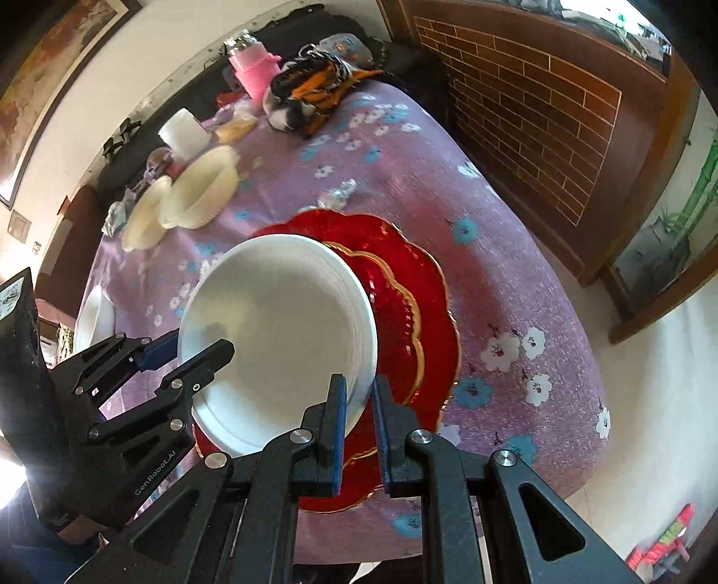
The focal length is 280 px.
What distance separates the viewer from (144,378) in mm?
275

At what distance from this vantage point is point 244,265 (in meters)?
0.17

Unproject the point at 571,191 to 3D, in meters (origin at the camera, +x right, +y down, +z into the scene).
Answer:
(0.670, -0.368, 0.596)

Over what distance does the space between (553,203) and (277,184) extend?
2.959ft

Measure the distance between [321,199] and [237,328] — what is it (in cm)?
14.7

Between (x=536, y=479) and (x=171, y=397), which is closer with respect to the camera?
(x=536, y=479)

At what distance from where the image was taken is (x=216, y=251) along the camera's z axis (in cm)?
29.1

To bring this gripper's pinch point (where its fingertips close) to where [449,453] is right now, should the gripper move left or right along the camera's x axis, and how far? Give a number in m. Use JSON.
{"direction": "right", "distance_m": 0.027}

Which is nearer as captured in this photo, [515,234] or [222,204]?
[515,234]

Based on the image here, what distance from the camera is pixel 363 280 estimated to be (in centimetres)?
18.7

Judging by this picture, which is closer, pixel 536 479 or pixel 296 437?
pixel 536 479

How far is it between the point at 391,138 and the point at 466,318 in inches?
8.03

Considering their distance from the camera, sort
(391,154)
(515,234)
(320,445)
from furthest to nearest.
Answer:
(391,154) > (515,234) > (320,445)

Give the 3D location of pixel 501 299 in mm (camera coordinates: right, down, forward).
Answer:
(98, -7, 165)

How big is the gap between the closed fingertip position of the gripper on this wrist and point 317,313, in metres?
0.06

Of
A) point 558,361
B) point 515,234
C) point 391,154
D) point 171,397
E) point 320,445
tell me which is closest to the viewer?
point 320,445

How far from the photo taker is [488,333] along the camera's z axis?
0.16m

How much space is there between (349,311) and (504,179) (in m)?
1.11

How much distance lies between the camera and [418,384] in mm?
149

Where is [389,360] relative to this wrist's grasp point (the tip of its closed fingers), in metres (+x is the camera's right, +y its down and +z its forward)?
(0.020, -0.005, 0.037)

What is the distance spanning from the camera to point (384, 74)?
0.32m

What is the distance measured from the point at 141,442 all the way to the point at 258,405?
81mm

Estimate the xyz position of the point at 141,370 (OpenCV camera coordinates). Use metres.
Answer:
(-0.144, 0.041, 0.142)

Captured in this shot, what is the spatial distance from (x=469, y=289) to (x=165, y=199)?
432mm

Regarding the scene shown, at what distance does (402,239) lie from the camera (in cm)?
16.8

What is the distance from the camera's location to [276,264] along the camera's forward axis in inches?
6.54

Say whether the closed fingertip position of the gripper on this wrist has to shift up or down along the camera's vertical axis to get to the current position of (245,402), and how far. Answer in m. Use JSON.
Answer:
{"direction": "down", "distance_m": 0.023}
